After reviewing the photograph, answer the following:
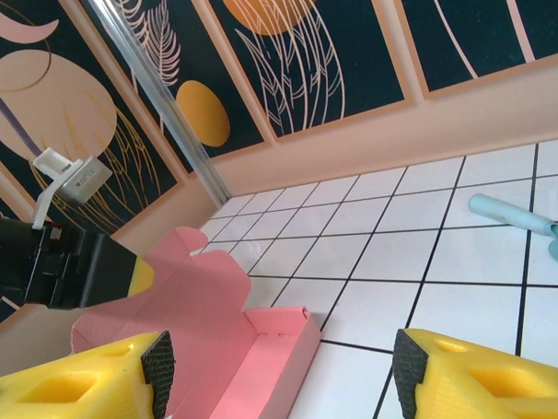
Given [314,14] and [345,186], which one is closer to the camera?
[314,14]

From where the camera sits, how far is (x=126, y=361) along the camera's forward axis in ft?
0.235

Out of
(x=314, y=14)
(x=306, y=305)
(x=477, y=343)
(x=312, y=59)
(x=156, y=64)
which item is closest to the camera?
(x=477, y=343)

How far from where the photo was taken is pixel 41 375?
0.067 m

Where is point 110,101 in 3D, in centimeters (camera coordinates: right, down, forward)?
(-40.4, -25.9, 86.8)

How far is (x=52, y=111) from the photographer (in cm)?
77.2

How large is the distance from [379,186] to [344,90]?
7.79 inches

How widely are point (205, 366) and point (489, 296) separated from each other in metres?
0.310

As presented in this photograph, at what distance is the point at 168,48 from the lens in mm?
866

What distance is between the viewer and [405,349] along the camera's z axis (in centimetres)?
8.5

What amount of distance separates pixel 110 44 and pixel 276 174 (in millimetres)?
515

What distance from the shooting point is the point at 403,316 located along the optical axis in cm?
39.5

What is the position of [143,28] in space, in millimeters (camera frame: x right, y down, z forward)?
(-326, -435, 869)

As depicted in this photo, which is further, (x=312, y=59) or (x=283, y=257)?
(x=312, y=59)

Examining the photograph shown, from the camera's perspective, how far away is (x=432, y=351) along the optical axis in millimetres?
75

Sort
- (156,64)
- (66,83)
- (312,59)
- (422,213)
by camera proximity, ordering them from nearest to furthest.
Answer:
(422,213) → (312,59) → (66,83) → (156,64)

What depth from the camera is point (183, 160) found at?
1.002 meters

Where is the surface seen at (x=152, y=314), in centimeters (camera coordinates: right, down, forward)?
(-12.7, 10.5, 36.0)

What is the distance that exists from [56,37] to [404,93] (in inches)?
29.51

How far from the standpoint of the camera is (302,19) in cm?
66.4

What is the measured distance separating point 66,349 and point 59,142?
435 millimetres

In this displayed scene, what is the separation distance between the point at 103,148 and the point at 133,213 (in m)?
0.164

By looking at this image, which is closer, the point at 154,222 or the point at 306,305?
the point at 306,305
